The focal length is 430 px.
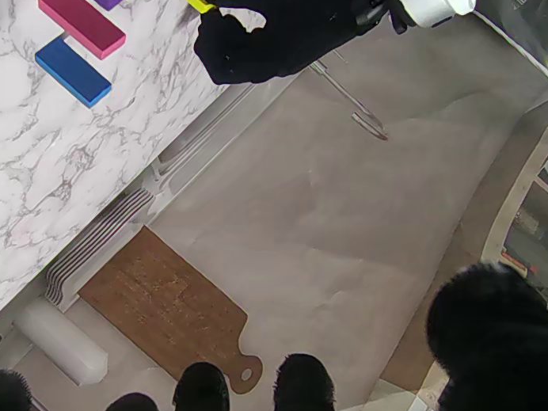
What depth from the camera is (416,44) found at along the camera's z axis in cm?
114.5

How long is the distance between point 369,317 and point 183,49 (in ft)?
1.87

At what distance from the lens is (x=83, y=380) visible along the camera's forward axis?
0.59 m

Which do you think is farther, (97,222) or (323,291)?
(323,291)

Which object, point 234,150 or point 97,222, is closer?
point 97,222

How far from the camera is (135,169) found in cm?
67.7

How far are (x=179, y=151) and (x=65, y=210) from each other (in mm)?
339

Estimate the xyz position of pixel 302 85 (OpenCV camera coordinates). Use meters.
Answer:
(0.053, -0.254, 0.980)

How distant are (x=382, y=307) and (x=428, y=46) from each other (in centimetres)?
67.0

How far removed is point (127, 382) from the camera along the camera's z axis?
2.021ft

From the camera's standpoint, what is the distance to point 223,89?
2.815 ft

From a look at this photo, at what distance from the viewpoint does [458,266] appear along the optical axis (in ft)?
3.14

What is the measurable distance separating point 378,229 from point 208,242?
0.35 metres

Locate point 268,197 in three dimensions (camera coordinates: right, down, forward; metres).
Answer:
(-0.015, -0.014, 0.837)

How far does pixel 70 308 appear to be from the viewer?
24.65 inches

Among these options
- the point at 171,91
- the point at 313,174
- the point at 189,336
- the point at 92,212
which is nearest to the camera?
the point at 171,91

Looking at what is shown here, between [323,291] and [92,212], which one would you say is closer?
[92,212]

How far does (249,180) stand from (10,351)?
510mm

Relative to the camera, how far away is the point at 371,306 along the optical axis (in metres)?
0.82

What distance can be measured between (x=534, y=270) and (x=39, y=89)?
1082 millimetres

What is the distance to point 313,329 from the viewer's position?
76.5 cm

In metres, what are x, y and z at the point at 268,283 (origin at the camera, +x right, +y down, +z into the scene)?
(-0.013, 0.137, 0.768)

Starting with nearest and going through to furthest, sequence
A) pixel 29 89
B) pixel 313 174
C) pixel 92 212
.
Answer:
pixel 29 89 → pixel 92 212 → pixel 313 174
